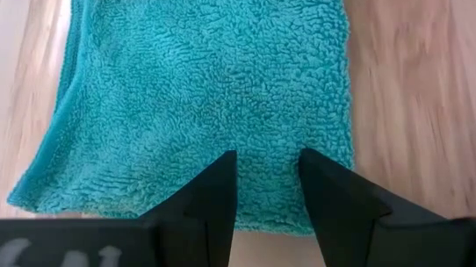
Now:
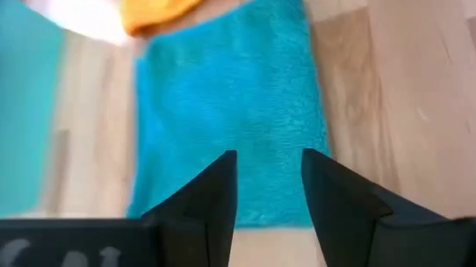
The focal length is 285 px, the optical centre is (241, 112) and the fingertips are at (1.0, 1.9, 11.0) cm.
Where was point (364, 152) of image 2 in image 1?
[425, 111]
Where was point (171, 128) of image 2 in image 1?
[113, 65]
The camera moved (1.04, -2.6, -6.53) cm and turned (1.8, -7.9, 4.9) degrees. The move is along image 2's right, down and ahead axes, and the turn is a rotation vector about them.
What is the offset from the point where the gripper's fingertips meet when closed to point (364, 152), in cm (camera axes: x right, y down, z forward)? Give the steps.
Match in image 1: (425, 111)
Lens distortion: small
Without the rotation = (425, 111) rotated by (-1.8, 7.9, -4.9) degrees = (486, 101)
Disparity in x = 486 - 364 = 122 px
Pixels from centre = 486 - 241 = 245 px
Depth = (focal length · move right - pixels from centre · move ahead) / disparity = (285 · 1.04 - 245 · (-6.53)) / 122 = (296.4 - (-1599.85)) / 122 = 1896.25 / 122 = 15.5 cm
Right of the camera = (x - centre x) · depth / focal length = (364 - 241) · 15.5 / 285 = 6.7 cm
Down from the camera = (y - centre y) · depth / focal length = (152 - 112) · 15.5 / 285 = 2.2 cm
Offset = (right, down, depth) - fingertips = (6.7, 2.2, 15.5) - (1.0, 1.9, 11.0) = (5.7, 0.3, 4.5) cm
Would closing now pinch that exact spot? no
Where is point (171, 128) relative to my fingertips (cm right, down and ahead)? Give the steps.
Match in image 1: (113, 65)
Lens distortion: small
Without the rotation = (113, 65) rotated by (-1.8, 7.9, -4.9) degrees = (155, 85)
Disparity in y = 85 - 128 = -43 px
Pixels from centre = 85 - 112 = -27 px
Depth = (focal length · move down - pixels from centre · move ahead) / disparity = (285 · (-2.6) - (-27) · (-6.53)) / (-43) = (-741 - 176.31) / (-43) = -917.31 / (-43) = 21.3 cm
Right of the camera = (x - centre x) · depth / focal length = (171 - 241) · 21.3 / 285 = -5.2 cm
Down from the camera = (y - centre y) · depth / focal length = (128 - 112) · 21.3 / 285 = 1.2 cm
Offset = (right, down, depth) - fingertips = (-5.2, 1.2, 21.3) - (1.0, 1.9, 11.0) = (-6.2, -0.7, 10.3) cm
Would closing now pinch that exact spot? no
